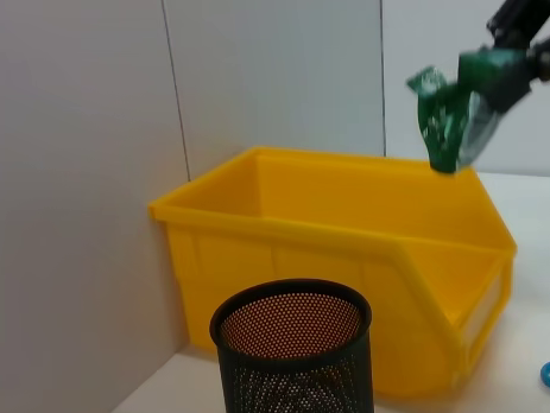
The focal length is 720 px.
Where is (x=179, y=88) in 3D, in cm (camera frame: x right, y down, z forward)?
(-6.6, -8.2, 50.7)

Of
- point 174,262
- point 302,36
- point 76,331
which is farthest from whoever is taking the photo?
point 302,36

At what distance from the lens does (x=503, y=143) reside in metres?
0.828

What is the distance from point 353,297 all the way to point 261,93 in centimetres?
27.5

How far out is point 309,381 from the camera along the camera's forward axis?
0.337m

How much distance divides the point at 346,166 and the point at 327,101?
0.190m

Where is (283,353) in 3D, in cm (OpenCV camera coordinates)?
(0.5, 8.3, 40.9)

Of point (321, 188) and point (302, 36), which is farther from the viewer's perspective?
point (302, 36)

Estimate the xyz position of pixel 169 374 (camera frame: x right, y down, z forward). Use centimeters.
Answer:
(-7.4, 11.8, 51.1)

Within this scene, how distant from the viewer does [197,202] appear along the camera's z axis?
1.710 ft

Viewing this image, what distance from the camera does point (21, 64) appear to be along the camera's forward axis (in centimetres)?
38.4

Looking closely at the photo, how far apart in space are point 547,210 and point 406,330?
14.20 inches

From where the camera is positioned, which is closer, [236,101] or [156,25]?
[156,25]

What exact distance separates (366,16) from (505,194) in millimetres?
245

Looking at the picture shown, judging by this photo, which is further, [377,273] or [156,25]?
[156,25]

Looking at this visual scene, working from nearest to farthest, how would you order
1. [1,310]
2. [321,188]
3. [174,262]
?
1. [1,310]
2. [174,262]
3. [321,188]

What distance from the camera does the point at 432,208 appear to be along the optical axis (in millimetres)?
528

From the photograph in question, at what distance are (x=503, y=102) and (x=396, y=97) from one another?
498 mm

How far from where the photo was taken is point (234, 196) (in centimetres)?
56.3

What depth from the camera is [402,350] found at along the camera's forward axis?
432 mm

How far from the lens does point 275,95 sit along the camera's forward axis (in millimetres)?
630

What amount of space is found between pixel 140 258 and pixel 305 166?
0.156 metres

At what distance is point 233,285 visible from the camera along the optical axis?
0.486 metres
